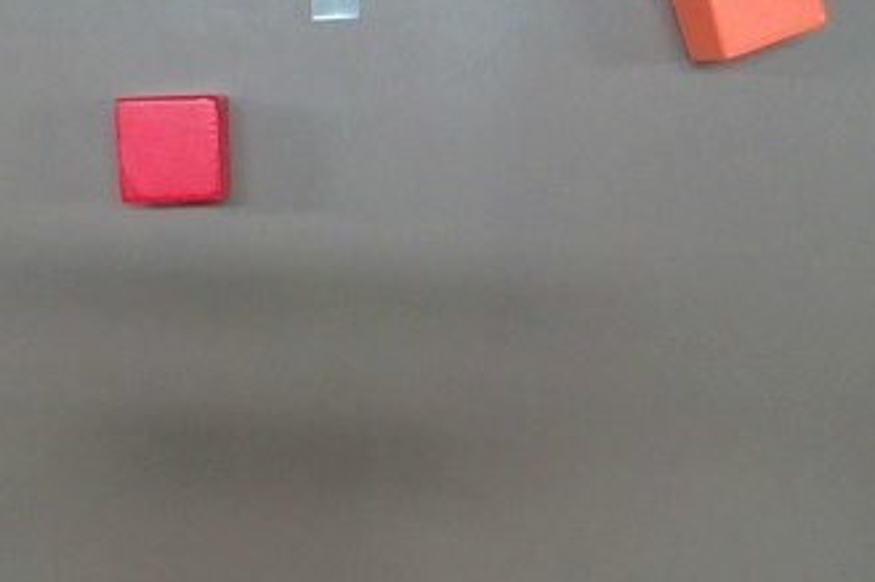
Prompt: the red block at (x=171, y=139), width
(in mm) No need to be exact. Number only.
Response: 52

